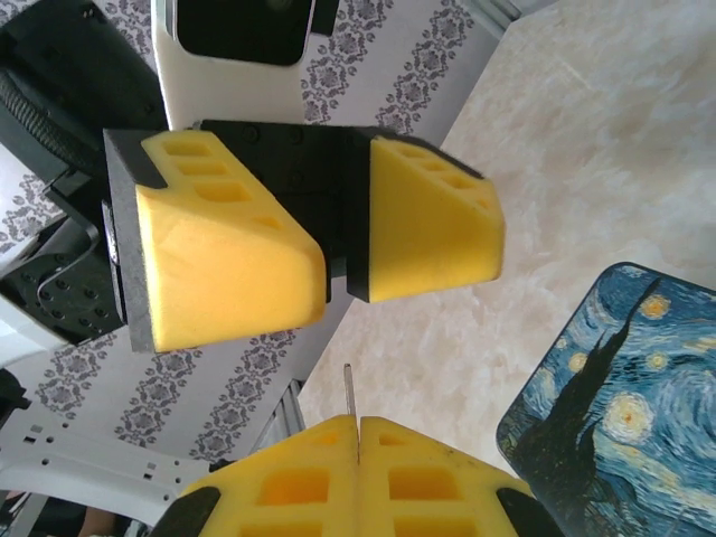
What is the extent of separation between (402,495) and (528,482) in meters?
0.19

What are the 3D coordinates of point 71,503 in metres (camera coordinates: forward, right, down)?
(0.599, -0.395, 0.318)

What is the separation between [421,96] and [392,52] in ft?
0.28

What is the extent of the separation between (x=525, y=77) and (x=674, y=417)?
1.676ft

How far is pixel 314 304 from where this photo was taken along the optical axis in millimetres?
82

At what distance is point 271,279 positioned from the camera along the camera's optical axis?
0.266ft

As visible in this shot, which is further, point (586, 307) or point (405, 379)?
point (405, 379)

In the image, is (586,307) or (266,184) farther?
(586,307)

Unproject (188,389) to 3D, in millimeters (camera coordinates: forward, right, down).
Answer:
(760, -295, 202)

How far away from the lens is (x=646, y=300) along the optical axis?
8.56 inches

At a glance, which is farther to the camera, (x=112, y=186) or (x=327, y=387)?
(x=327, y=387)

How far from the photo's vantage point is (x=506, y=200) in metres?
0.49

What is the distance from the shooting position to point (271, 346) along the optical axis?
78.2cm

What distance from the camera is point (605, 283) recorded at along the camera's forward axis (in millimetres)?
242

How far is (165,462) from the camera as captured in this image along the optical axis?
1.447 feet

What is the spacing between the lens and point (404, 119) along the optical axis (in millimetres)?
745

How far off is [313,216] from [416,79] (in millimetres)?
652

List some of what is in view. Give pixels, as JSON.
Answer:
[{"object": "key", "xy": [349, 392]}]
